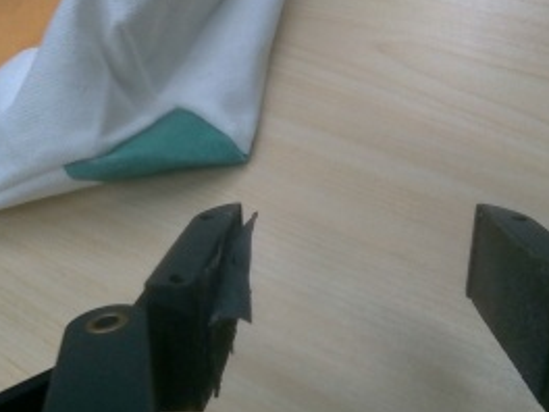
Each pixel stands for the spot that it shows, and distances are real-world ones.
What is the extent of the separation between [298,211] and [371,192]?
0.027m

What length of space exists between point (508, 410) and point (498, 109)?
4.23 inches

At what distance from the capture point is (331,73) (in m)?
0.191

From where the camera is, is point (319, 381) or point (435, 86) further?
point (435, 86)

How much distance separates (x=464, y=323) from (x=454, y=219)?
35 millimetres

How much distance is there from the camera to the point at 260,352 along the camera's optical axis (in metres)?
0.141

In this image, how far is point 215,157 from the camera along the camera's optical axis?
0.172 m

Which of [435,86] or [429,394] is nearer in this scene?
[429,394]

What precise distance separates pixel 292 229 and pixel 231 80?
6.4cm

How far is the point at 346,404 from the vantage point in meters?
0.129

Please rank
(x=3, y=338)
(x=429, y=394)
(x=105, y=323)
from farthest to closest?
(x=3, y=338), (x=429, y=394), (x=105, y=323)

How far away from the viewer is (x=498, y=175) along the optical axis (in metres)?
0.154

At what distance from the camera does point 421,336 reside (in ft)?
0.439

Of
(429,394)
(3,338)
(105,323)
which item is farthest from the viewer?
(3,338)

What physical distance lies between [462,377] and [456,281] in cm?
2.9

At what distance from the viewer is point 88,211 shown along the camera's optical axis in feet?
0.589

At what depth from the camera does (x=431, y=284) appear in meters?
0.141

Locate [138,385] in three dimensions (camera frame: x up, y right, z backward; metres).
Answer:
(-0.022, -0.016, -0.056)

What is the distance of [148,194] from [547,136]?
0.151 metres

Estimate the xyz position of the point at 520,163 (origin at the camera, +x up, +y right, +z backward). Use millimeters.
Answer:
(15, 88, -154)

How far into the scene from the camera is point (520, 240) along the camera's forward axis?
77 millimetres

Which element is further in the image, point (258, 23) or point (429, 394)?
point (258, 23)

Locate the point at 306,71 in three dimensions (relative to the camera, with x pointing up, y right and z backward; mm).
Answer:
(58, 14, -194)
